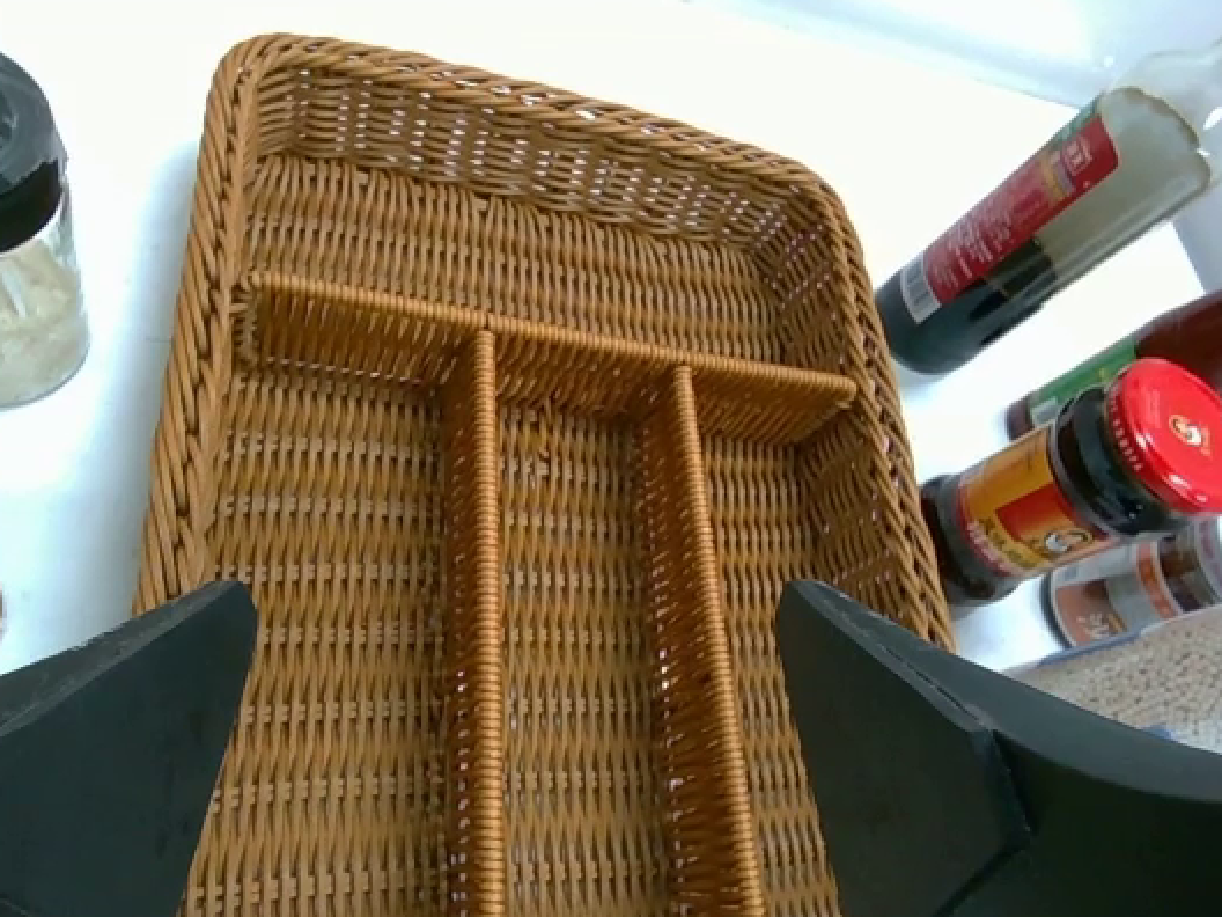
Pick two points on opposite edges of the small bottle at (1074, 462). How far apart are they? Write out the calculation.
True size: about 5.7 cm
Edge pixels: (1057, 417), (1107, 547)
Apparent size = sqrt((1107 - 1057)^2 + (547 - 417)^2) = 139 px
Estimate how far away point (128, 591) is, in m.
0.31
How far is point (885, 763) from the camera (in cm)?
10.4
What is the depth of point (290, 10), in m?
0.45
